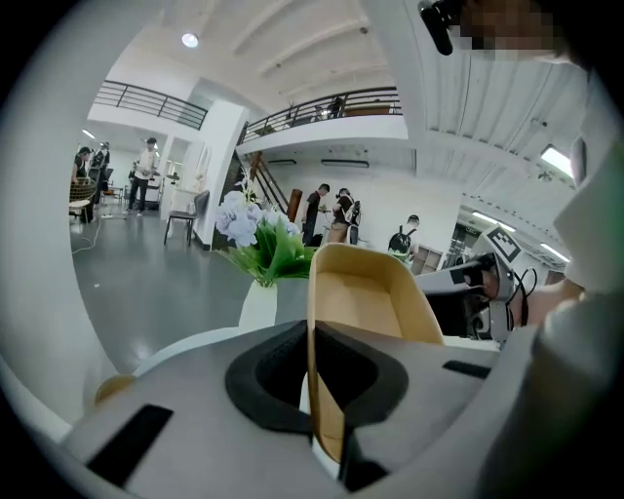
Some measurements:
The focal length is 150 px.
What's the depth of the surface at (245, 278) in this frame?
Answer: That's 1.57 m.
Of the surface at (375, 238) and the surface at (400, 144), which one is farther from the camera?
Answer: The surface at (375, 238) is more distant.
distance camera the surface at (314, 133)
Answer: It's roughly 2.52 m from the lens.
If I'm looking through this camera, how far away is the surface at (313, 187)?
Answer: Depth: 3.86 m.
